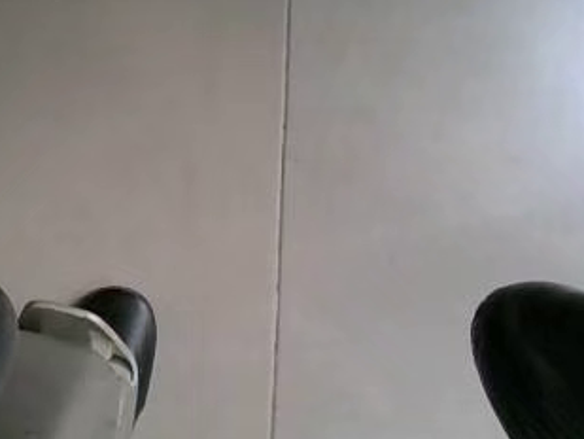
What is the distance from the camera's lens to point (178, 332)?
0.63m

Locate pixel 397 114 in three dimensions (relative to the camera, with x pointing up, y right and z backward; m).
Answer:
(0.087, 0.086, -0.656)

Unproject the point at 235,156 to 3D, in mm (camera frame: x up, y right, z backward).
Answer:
(52, -48, -636)

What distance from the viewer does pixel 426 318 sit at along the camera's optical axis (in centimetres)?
66.2

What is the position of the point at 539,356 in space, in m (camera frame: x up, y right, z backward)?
(-0.016, 0.028, -0.092)

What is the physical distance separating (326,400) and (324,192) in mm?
174

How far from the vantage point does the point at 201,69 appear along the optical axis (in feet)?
2.07

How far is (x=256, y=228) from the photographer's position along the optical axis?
64.0 centimetres

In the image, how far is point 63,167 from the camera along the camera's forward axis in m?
0.61

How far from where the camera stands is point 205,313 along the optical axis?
635 millimetres

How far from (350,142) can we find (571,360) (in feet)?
1.87

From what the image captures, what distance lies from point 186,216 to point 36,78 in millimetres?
168

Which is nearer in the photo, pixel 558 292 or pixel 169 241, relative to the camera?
pixel 558 292

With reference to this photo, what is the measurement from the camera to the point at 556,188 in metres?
0.68

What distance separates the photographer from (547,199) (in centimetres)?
67.6

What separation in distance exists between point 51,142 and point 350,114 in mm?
248

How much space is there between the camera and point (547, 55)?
67.5 centimetres

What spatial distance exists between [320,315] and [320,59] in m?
0.21

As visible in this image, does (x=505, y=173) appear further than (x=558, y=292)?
Yes

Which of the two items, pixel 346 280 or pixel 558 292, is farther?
pixel 346 280

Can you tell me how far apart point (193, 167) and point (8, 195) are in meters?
0.15
